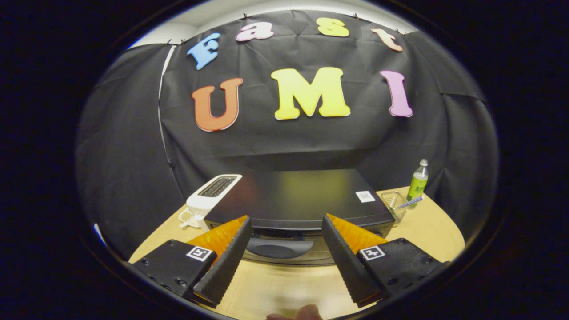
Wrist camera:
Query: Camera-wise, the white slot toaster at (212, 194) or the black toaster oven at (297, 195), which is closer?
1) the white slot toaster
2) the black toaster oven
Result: 2
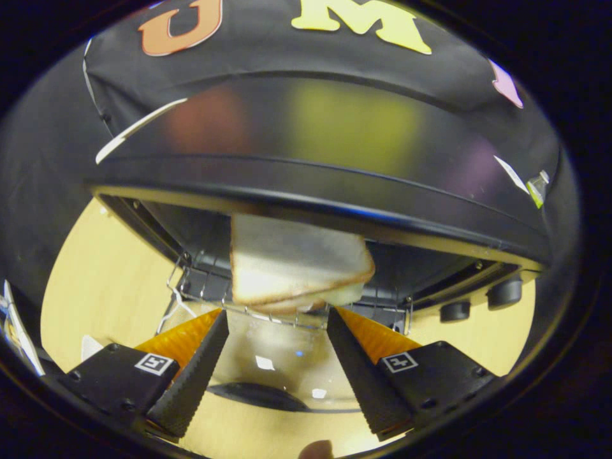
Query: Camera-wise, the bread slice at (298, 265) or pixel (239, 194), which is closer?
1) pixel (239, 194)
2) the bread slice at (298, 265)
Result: 1
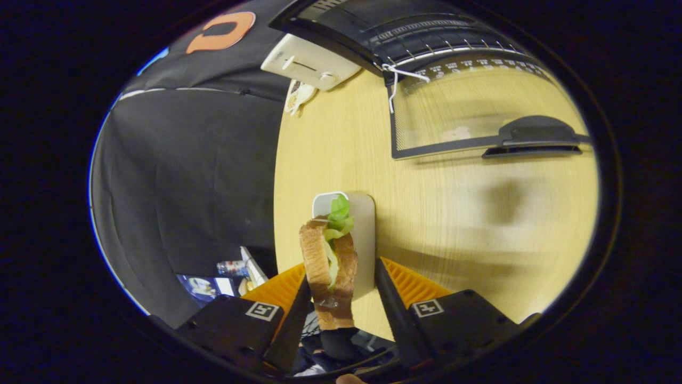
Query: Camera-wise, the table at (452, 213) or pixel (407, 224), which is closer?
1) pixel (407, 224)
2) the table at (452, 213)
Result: 2
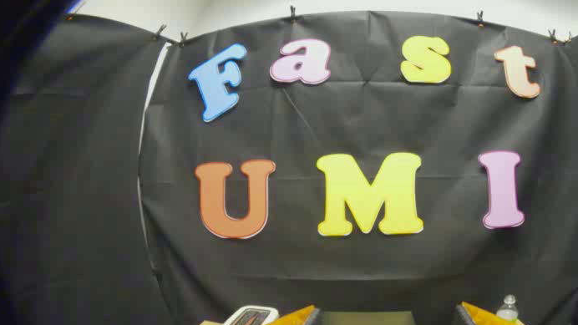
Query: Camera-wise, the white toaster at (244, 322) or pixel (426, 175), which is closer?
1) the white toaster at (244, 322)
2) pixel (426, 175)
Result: 1
